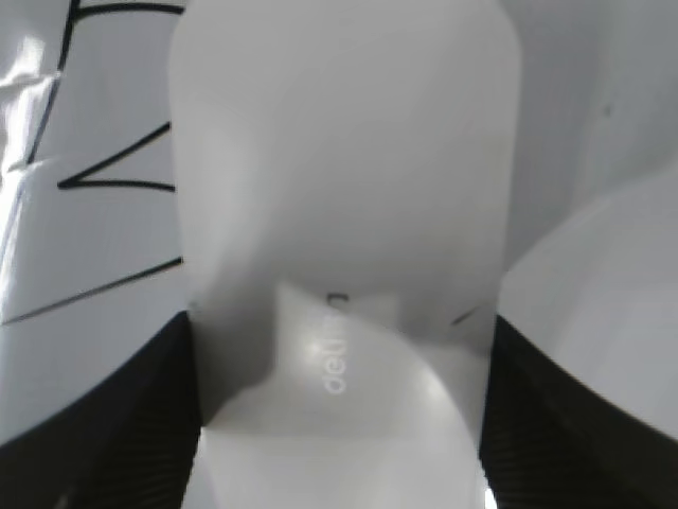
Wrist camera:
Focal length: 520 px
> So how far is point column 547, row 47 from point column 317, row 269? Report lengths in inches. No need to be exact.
3 inches
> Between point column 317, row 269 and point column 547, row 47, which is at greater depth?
Point column 547, row 47
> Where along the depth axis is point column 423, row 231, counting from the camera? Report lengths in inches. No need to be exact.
4 inches
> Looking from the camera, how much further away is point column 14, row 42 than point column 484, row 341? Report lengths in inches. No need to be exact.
1 inch
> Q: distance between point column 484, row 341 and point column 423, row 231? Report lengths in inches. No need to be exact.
1 inch
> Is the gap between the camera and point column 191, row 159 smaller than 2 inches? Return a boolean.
False
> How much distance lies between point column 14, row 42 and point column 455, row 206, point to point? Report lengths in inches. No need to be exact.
5 inches
